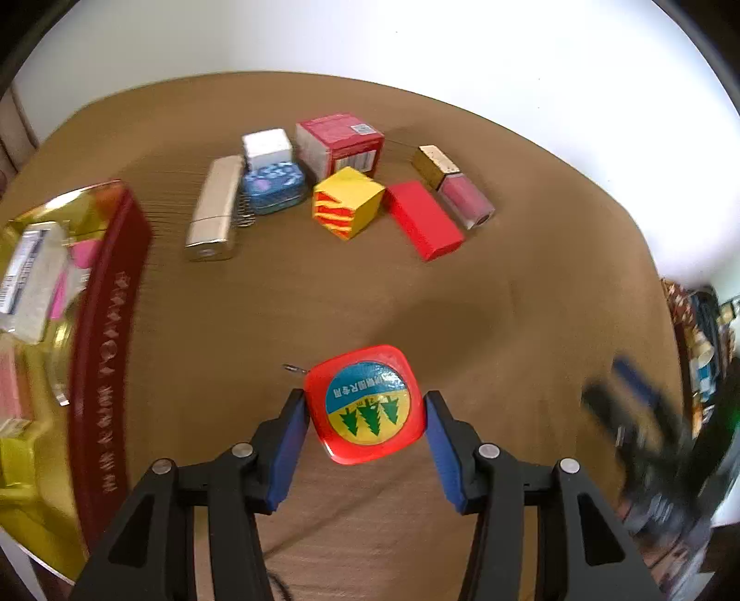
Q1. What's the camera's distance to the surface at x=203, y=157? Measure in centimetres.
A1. about 22.3 cm

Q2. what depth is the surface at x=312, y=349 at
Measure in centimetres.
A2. about 18.2 cm

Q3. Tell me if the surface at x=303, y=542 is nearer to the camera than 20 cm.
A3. yep

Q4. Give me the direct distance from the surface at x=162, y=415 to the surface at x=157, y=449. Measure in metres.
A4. about 0.025 m

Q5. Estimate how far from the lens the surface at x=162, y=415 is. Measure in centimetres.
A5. about 14.5 cm

